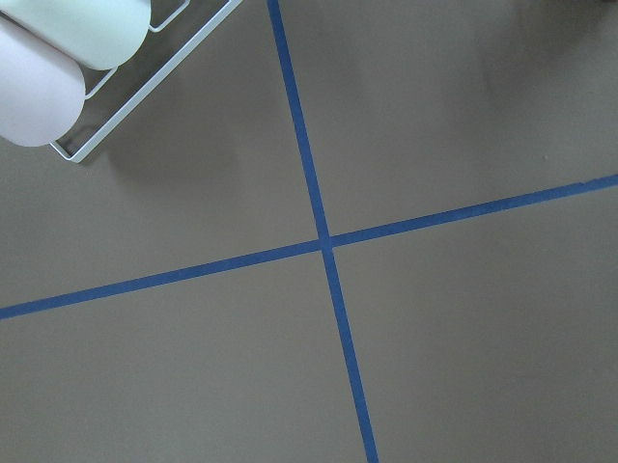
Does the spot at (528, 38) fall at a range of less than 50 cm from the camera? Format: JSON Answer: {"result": true}
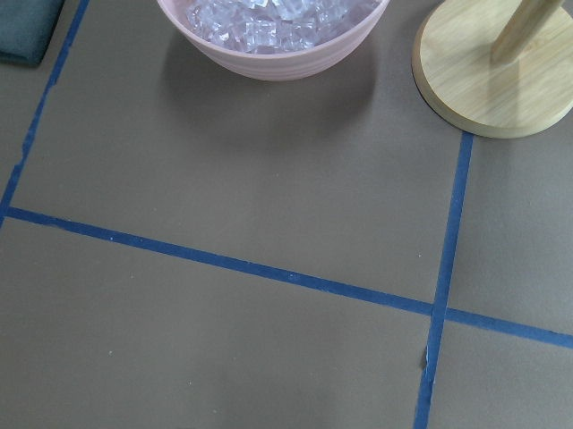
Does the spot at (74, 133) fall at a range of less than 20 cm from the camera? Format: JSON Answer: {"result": false}
